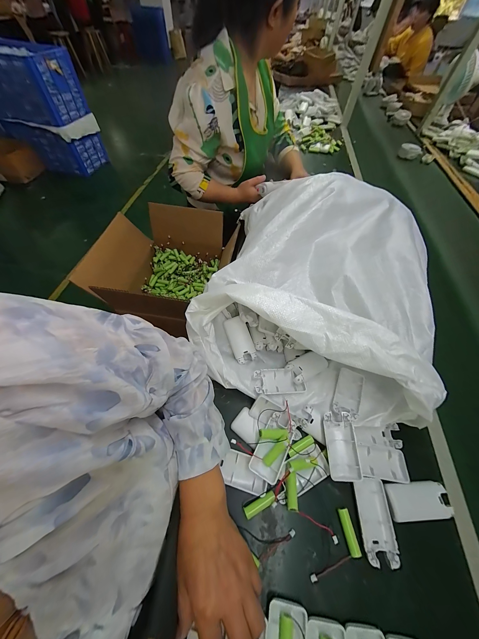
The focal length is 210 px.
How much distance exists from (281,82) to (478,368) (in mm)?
2256

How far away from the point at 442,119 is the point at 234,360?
2028 millimetres

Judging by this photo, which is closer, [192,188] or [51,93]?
[192,188]

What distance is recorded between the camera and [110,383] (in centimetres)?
15.3

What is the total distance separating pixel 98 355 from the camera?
0.176m

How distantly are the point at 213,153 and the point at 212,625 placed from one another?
38.53 inches

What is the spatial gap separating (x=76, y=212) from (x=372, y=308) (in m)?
2.267

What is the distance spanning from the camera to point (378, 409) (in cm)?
37.5

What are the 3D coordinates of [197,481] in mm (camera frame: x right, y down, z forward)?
(-57, 219, 291)

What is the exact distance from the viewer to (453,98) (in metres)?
1.206

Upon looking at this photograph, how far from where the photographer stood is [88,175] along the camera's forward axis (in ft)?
6.302

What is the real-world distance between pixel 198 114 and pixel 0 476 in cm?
82.5

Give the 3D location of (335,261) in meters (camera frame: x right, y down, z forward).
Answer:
(0.174, -0.105, 0.389)

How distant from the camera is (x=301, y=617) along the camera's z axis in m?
0.254

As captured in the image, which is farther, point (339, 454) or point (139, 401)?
point (339, 454)

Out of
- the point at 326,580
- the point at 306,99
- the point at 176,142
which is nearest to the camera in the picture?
the point at 326,580

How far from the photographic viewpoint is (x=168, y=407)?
31.0 cm

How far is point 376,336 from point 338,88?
8.345 ft

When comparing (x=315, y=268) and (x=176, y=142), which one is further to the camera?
(x=176, y=142)

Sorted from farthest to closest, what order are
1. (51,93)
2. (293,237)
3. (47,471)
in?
(51,93) → (293,237) → (47,471)

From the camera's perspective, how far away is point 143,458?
0.677 ft

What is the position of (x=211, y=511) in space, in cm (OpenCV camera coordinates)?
(-3.6, 24.4, 27.3)

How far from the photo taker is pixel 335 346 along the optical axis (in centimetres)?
33.2
